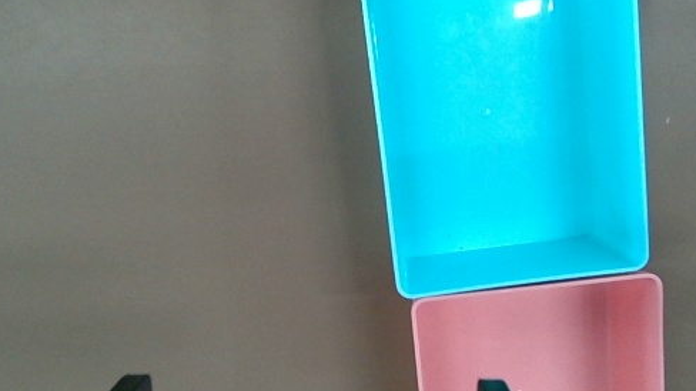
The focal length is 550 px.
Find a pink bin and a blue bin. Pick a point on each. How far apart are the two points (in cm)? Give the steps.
Pink bin: at (575, 346), depth ≈ 63.3 cm
Blue bin: at (502, 32), depth ≈ 58.1 cm
Gap in the image plane ≈ 36.0 cm
Depth gap = 63.3 - 58.1 = 5.2 cm
Straight-line distance = sqrt(gap in the image plane^2 + depth gap^2) = sqrt(36.0^2 + 5.2^2) = 36.4 cm
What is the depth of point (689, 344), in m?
0.633
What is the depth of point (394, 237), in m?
0.519
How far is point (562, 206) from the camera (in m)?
0.608
